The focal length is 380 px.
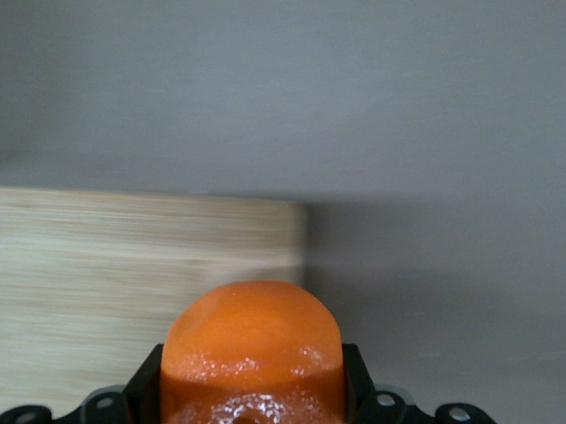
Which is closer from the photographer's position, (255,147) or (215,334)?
(215,334)

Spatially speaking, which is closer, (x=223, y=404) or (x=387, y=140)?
(x=223, y=404)

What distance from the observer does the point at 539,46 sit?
0.209m

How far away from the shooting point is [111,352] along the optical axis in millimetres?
222

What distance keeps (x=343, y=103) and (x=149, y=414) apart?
0.176m

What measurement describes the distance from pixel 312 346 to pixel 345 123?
131mm

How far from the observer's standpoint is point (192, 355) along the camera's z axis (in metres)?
0.128

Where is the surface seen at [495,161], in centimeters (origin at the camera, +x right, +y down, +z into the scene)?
(12.3, -2.9, 21.8)

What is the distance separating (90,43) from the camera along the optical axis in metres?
0.209

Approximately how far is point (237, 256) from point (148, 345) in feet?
0.253

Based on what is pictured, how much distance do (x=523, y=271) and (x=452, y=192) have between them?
68 millimetres

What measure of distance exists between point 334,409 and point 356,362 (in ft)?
0.059

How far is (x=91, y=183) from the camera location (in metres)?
0.220

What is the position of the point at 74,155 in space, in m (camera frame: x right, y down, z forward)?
(-0.121, -0.033, 0.218)

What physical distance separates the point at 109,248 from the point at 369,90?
0.172 meters

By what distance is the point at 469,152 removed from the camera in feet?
0.714

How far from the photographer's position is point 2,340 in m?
0.221

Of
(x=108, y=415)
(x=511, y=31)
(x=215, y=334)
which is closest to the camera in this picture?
(x=108, y=415)

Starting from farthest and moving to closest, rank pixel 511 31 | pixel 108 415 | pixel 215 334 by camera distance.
pixel 511 31 → pixel 215 334 → pixel 108 415

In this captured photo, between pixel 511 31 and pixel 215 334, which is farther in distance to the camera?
pixel 511 31

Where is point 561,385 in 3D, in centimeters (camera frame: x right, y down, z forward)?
(17.8, 11.1, 23.9)

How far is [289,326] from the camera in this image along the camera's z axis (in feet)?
0.437

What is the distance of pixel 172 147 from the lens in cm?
21.7
